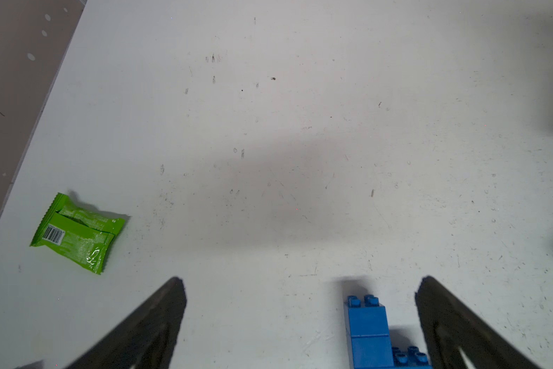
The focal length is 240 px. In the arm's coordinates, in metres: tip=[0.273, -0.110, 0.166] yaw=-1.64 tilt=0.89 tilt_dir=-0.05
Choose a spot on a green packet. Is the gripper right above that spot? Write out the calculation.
Green packet: pixel (76, 232)
Spot straight below the gripper: (302, 276)
Error right in the image ≈ -0.236 m
Error up in the image ≈ 0.039 m
Image right, in the arm's axes = (cos(yaw), sin(yaw)) = (cos(-1.64), sin(-1.64)) = (-0.069, -0.998)
Image up, in the arm's axes = (-sin(yaw), cos(yaw)) = (0.998, -0.069)
Move = error right × image right + error up × image up = -0.236 × (-0.069, -0.998) + 0.039 × (0.998, -0.069) = (0.055, 0.233) m
New position = tip + move = (0.273, -0.110) + (0.055, 0.233) = (0.328, 0.123) m
Length of the move = √(0.055² + 0.233²) = 0.239 m
Lined up (within 0.02 m)? 0.239 ≥ 0.02, so no
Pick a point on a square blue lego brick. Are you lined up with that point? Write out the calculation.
Square blue lego brick: pixel (372, 349)
Spot straight below the gripper: (302, 276)
Error right in the image ≈ 0.055 m
Error up in the image ≈ -0.048 m
Image right, in the arm's axes = (cos(yaw), sin(yaw)) = (cos(-1.64), sin(-1.64)) = (-0.069, -0.998)
Image up, in the arm's axes = (-sin(yaw), cos(yaw)) = (0.998, -0.069)
Move = error right × image right + error up × image up = 0.055 × (-0.069, -0.998) + (-0.048) × (0.998, -0.069) = (-0.052, -0.052) m
New position = tip + move = (0.273, -0.110) + (-0.052, -0.052) = (0.221, -0.162) m
Length of the move = √((-0.052)² + (-0.052)²) = 0.074 m
Lined up (within 0.02 m)? 0.074 ≥ 0.02, so no
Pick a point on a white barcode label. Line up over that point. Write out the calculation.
White barcode label: pixel (53, 235)
Spot straight below the gripper: (302, 276)
Error right in the image ≈ -0.261 m
Error up in the image ≈ 0.036 m
Image right, in the arm's axes = (cos(yaw), sin(yaw)) = (cos(-1.64), sin(-1.64)) = (-0.069, -0.998)
Image up, in the arm's axes = (-sin(yaw), cos(yaw)) = (0.998, -0.069)
Move = error right × image right + error up × image up = -0.261 × (-0.069, -0.998) + 0.036 × (0.998, -0.069) = (0.054, 0.258) m
New position = tip + move = (0.273, -0.110) + (0.054, 0.258) = (0.327, 0.148) m
Length of the move = √(0.054² + 0.258²) = 0.264 m
Already lined up (within 0.02 m)? 0.264 ≥ 0.02, so no
